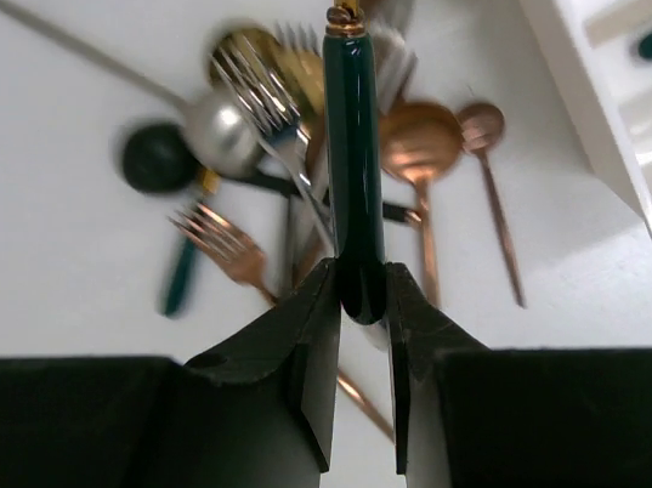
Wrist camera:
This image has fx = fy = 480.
Operator: Which vertical edge of the picture, right or left, is furthest from the copper fork at x=216, y=237?
Robot: right
Operator: Which way should the gripper drift, right or left, to steer clear of the copper fork at x=216, y=237?
Robot: right
